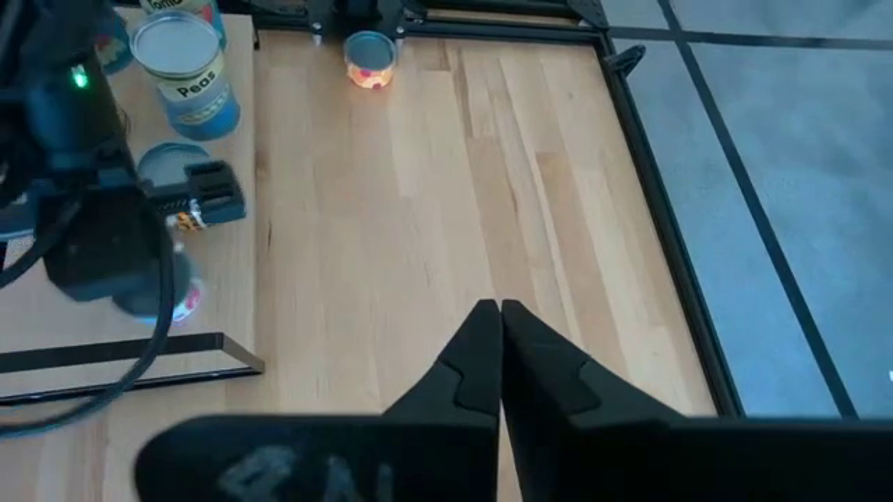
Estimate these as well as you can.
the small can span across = 6.4 centimetres
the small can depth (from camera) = 56.4 centimetres
